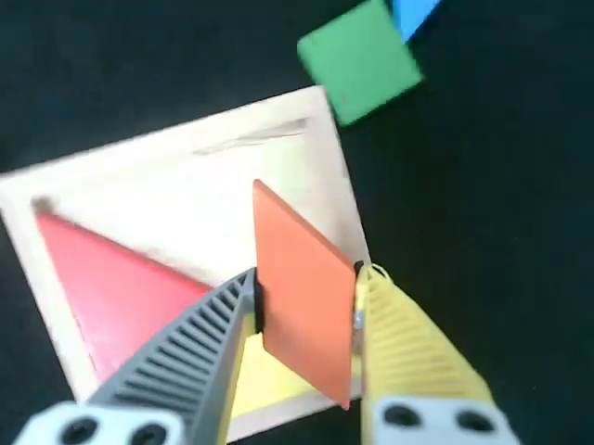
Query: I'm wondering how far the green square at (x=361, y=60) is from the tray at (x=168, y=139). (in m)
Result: Approximately 0.077 m.
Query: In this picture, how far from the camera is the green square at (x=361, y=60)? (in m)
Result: Approximately 0.158 m.
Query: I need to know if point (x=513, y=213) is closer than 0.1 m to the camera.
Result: No.
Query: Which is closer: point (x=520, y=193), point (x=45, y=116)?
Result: Point (x=45, y=116).
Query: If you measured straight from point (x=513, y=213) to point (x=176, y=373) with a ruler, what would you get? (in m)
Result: Approximately 0.155 m.
